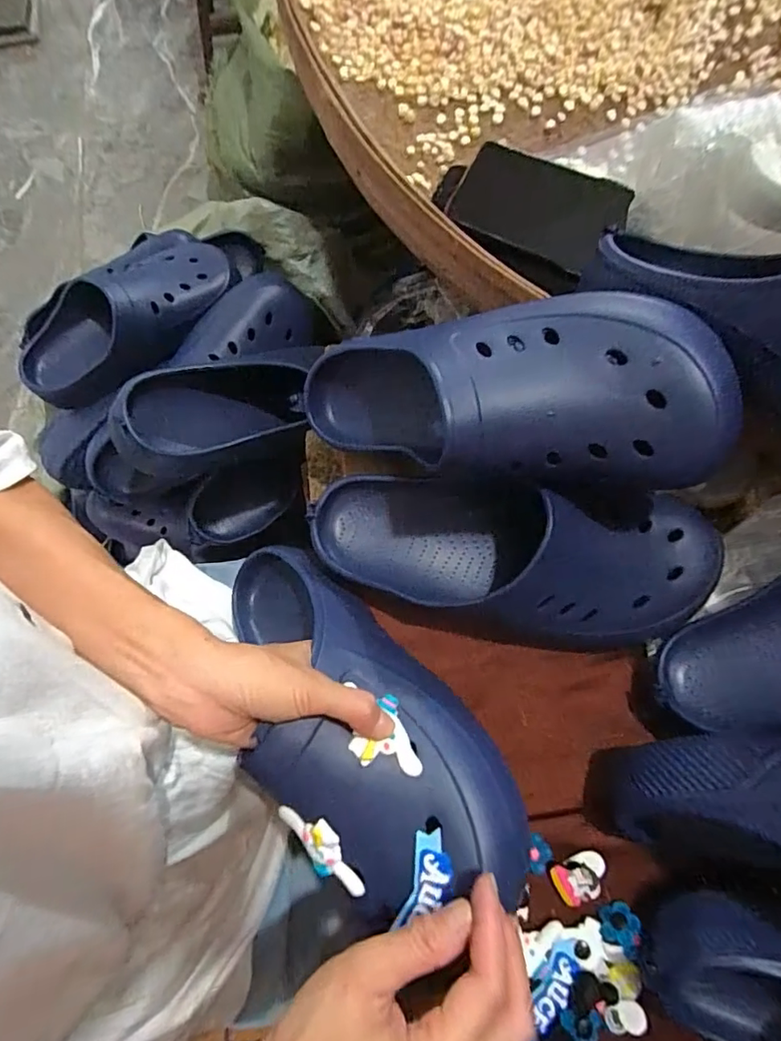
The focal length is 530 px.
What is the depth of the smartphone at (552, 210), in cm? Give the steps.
Edges: (471, 164), (623, 228)
True size across the view ≈ 14.0 cm
Size in pixels = sqrt((623 - 471)^2 + (228 - 164)^2) = 165 px
Depth = focal length * true size / size in pixels = 530 * 14.0 / 165 = 45.0 cm
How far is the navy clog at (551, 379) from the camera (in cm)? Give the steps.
Edges: (308, 374), (744, 407)
True size across the view ≈ 28.9 cm
Size in pixels = sqrt((744 - 308)^2 + (407 - 374)^2) = 437 px
Depth = focal length * true size / size in pixels = 530 * 28.9 / 437 = 35.1 cm
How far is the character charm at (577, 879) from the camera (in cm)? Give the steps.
Edges: (554, 888), (606, 862)
True size across the view ≈ 3.9 cm
Size in pixels = sqrt((606 - 554)^2 + (888 - 862)^2) = 58 px
Depth = focal length * true size / size in pixels = 530 * 3.9 / 58 = 35.6 cm
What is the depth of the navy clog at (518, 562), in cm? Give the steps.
Edges: (310, 540), (721, 572)
True size across the view ≈ 28.6 cm
Size in pixels = sqrt((721 - 310)^2 + (572 - 540)^2) = 412 px
Depth = focal length * true size / size in pixels = 530 * 28.6 / 412 = 36.8 cm
